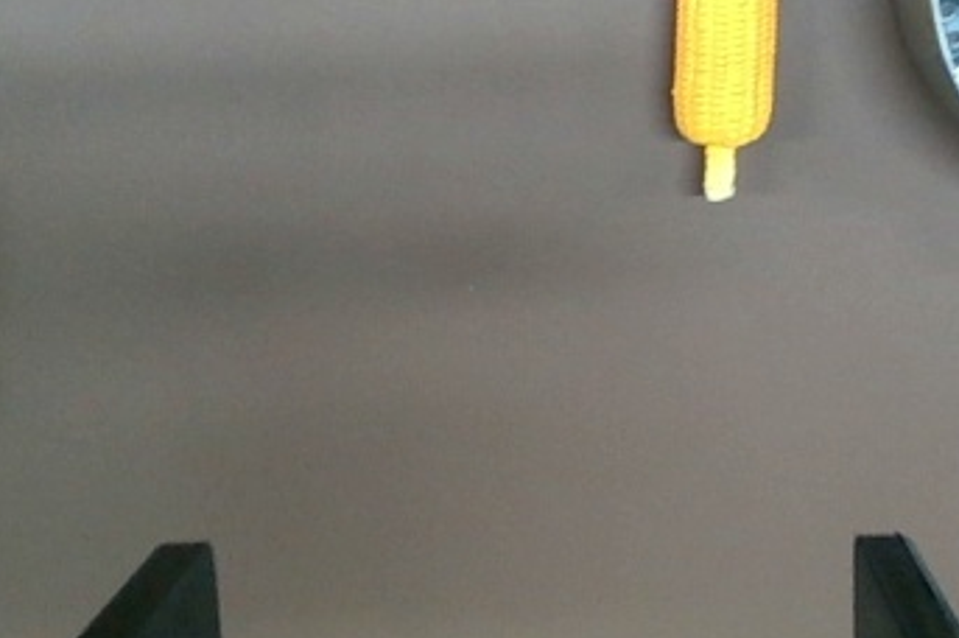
Is the corn seen at (725, 57) within a radius of 0.77 m around the gripper fingertips? (Y/N)
Answer:
Y.
